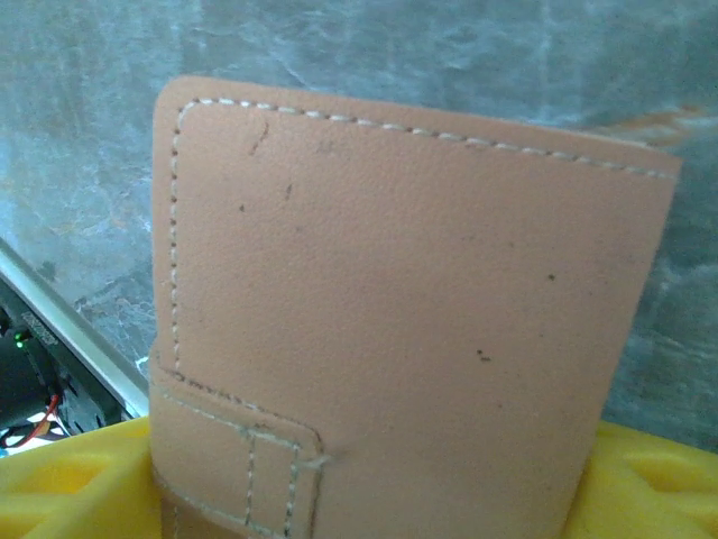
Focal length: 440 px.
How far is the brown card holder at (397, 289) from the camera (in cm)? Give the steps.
True span ≈ 6.1 cm
Opposite edges: (156, 304), (616, 361)
Apparent span = √((616 − 156)² + (361 − 304)²) = 464 px
Depth = focal length × true span / apparent span = 440 × 6.1 / 464 = 5.8 cm
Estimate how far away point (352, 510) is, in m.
0.063
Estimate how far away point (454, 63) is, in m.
0.086
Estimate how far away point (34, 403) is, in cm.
30.5
